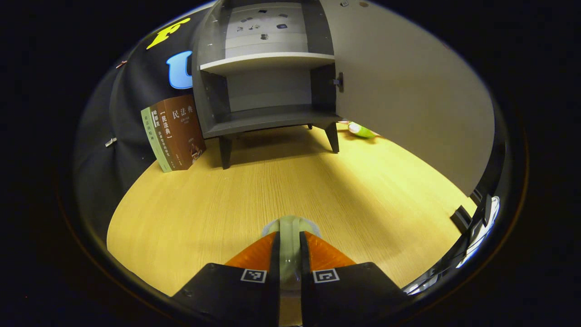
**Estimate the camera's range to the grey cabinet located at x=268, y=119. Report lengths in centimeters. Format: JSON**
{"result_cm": 34.9}

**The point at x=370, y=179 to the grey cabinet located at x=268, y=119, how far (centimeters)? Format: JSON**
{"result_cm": 30.8}

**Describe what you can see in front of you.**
I see a small grey cabinet on dark legs with its door open, standing on a light wooden tabletop beside a brown and green book, with my gripper's orange and black fingers in the foreground.

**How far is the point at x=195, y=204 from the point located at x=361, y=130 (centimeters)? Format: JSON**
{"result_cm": 58.7}

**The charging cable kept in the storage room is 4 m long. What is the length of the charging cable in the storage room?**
The charging cable is 4 m long.

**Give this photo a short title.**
A small open cabinet and a book on a wooden table.

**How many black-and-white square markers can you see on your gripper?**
There are two square markers on the gripper.

